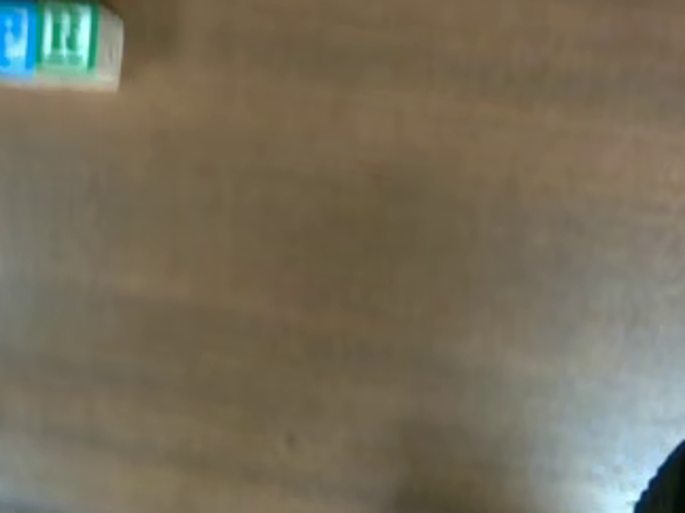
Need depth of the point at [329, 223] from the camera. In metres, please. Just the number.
0.332

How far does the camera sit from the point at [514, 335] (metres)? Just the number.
0.331

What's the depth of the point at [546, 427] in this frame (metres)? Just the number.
0.333

